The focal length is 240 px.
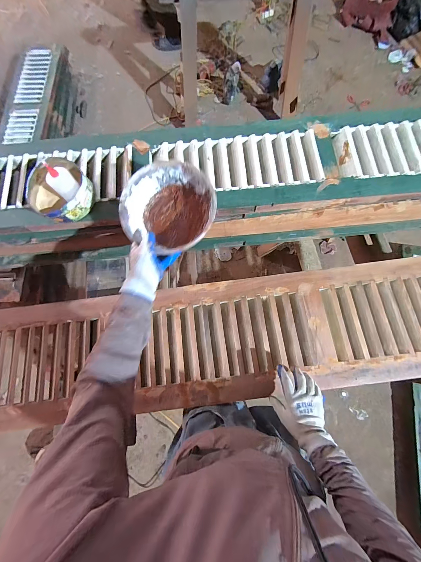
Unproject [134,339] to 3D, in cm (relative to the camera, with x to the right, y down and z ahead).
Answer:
(-13.4, 10.4, 42.1)

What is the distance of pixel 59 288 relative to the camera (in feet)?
4.478

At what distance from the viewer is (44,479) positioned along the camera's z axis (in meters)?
0.218

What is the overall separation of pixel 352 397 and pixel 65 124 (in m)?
2.549

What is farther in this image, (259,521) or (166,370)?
(166,370)

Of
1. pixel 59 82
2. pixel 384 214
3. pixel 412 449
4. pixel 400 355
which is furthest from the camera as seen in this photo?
pixel 59 82

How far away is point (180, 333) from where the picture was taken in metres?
0.684

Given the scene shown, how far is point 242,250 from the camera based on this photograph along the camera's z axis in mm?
1492

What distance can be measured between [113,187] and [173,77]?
1.651 metres

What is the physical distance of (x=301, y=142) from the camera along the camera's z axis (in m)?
0.680

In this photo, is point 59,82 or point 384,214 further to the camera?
point 59,82

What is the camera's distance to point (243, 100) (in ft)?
5.679

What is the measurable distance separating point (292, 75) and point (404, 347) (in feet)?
4.916

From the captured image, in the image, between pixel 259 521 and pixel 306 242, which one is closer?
pixel 259 521

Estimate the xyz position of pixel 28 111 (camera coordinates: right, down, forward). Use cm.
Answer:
(-114.3, -106.5, 149.5)

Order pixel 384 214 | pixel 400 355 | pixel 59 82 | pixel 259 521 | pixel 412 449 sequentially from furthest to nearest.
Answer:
pixel 59 82, pixel 412 449, pixel 384 214, pixel 400 355, pixel 259 521

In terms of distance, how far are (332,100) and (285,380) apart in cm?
204.1

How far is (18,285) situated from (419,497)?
221.5 centimetres

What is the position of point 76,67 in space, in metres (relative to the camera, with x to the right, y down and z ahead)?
(-1.020, -1.622, 1.812)

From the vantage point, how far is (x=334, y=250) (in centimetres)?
145.8

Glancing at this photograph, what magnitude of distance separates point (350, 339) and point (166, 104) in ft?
6.416

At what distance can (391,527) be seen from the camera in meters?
0.337

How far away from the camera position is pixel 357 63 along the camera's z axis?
170.6cm
